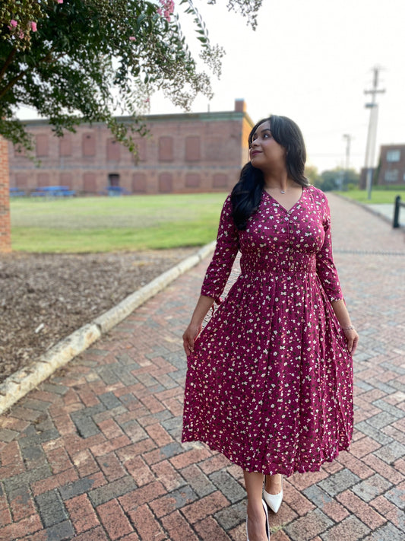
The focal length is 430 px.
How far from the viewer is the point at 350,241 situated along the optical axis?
471 inches

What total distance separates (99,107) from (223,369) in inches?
123

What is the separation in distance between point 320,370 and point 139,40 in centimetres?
221

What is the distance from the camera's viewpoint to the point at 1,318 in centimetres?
493

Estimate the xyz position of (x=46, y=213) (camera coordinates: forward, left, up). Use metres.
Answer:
(22.11, 8.00, 2.93)

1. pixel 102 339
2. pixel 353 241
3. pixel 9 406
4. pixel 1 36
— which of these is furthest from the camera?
pixel 353 241

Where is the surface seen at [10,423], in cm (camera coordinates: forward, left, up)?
(298, 133, -106)

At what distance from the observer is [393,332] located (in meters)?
4.77

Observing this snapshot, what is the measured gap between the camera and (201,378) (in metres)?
2.10

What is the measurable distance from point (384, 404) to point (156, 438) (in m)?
1.72

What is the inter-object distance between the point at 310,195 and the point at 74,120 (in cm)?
327

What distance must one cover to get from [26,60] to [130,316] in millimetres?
3126

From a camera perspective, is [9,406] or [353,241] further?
[353,241]

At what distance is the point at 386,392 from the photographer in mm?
3418

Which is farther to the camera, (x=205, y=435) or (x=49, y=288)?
(x=49, y=288)

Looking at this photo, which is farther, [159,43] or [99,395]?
[99,395]

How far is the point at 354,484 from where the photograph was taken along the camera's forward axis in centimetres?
240

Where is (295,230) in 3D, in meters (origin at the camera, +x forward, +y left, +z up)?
(1.88, -0.41, 0.17)

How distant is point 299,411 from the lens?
1.92m

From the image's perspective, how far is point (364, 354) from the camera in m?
4.16

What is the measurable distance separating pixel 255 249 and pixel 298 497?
141 cm

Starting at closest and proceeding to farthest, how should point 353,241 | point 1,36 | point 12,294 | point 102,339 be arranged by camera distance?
1. point 1,36
2. point 102,339
3. point 12,294
4. point 353,241

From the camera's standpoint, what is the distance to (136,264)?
8.28 meters
